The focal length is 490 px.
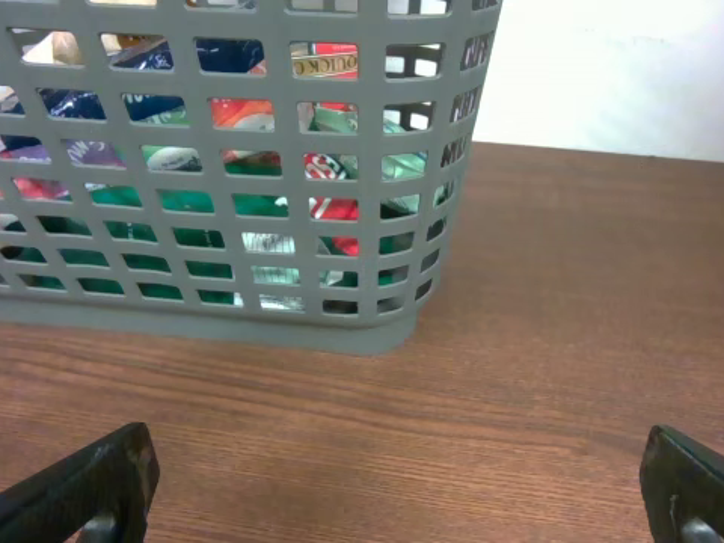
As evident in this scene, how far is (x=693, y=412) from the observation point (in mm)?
279

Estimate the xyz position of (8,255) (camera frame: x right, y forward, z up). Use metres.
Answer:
(-0.204, 0.298, 0.009)

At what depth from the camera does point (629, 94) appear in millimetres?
525

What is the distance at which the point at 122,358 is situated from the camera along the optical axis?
32.5 centimetres

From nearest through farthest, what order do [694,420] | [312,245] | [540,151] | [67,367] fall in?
[312,245]
[694,420]
[67,367]
[540,151]

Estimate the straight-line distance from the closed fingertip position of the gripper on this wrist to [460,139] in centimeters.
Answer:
17.0

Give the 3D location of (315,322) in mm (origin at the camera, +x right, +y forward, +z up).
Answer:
(-27, 294, -30)

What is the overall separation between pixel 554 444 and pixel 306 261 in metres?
0.170

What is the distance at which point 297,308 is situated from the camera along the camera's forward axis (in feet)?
0.956

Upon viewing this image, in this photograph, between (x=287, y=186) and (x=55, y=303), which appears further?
(x=55, y=303)

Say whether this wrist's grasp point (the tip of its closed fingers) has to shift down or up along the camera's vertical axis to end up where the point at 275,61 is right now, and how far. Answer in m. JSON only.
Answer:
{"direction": "up", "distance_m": 0.113}

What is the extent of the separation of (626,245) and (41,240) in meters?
0.432

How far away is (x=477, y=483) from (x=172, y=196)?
212 mm

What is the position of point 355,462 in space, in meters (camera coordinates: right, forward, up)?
(-0.003, 0.262, -0.102)

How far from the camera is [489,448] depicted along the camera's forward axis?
26.6 cm

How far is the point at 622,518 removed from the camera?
0.233m

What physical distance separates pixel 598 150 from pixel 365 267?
0.450 meters

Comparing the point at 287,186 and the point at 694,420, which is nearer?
the point at 287,186

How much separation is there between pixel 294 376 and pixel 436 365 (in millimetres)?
90

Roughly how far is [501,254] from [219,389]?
24.6 cm

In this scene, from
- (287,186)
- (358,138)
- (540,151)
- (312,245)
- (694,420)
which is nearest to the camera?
(358,138)

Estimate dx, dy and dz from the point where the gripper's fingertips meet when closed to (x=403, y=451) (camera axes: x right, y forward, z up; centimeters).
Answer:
(1.6, 17.2, -6.4)

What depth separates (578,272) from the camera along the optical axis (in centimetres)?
38.7

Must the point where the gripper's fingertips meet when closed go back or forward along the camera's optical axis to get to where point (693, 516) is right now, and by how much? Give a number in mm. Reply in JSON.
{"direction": "back", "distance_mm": 19}

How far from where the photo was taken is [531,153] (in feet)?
1.854

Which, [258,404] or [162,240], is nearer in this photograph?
[162,240]

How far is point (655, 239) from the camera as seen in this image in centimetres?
42.3
